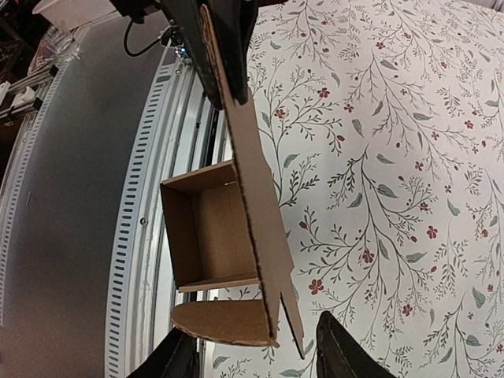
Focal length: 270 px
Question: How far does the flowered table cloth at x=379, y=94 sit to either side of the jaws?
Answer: right by 7.7 in

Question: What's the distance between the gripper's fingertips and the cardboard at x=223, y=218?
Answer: 7.3 in

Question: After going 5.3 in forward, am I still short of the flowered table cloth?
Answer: yes

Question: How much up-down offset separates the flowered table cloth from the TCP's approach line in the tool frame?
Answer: up by 2.5 in

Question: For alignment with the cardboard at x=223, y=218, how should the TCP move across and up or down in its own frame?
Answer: left by 1.2 in; down by 2.2 in

